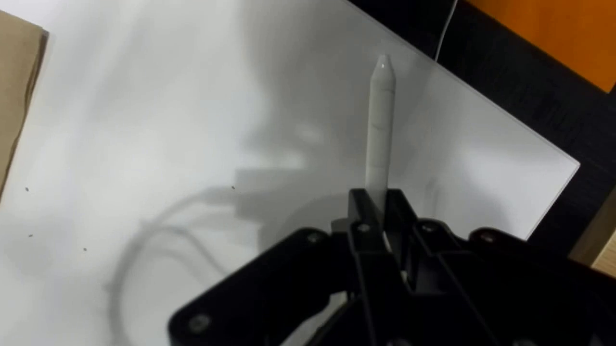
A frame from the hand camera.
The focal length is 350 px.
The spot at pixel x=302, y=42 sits 11.9 inches from the camera.
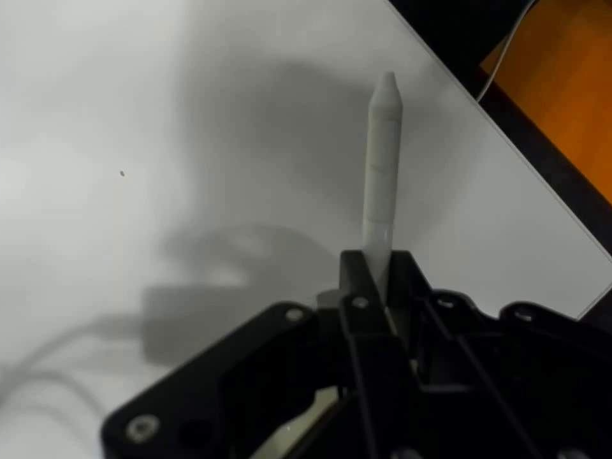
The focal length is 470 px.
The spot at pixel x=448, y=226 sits 11.9 inches from the camera.
